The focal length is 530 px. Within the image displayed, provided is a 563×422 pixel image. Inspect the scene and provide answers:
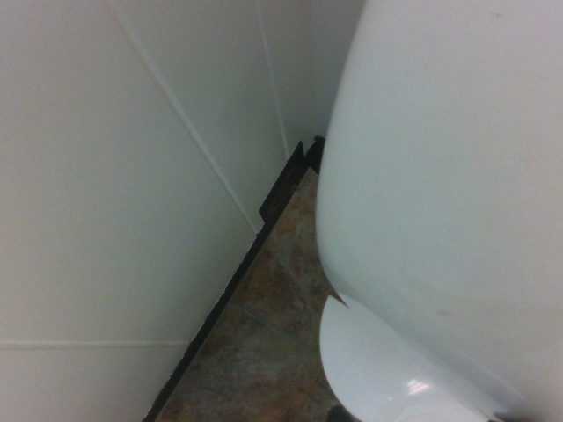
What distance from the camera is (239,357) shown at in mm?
679

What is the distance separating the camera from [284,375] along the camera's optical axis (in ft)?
2.20

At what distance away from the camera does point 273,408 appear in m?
0.67

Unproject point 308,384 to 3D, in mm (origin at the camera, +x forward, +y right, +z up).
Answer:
(666, 32, -222)

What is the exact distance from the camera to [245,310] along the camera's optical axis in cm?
68.8

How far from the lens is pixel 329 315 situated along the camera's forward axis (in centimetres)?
17.2

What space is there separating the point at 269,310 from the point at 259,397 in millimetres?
106

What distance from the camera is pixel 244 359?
678 millimetres

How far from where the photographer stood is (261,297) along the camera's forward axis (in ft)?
2.27

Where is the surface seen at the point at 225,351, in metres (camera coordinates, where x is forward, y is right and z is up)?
(0.681, -0.073, -0.185)

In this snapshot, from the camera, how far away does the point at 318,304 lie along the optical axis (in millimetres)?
687

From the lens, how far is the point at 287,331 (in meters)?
0.68

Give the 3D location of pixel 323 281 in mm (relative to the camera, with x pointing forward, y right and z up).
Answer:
(692, 53, -99)
